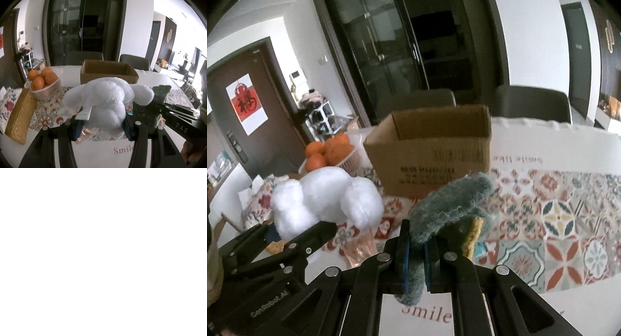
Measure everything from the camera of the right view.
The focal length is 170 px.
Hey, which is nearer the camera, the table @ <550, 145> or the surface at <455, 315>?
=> The surface at <455, 315> sits closer.
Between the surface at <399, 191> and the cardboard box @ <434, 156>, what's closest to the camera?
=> The cardboard box @ <434, 156> sits closer.
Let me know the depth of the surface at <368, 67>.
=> It's about 1461 millimetres away.
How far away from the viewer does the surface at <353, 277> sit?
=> Looks like 64 millimetres.
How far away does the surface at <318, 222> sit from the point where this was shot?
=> Maybe 122 millimetres.
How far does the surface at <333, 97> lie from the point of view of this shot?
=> It's roughly 1683 millimetres from the lens.
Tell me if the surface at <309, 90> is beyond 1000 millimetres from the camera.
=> Yes
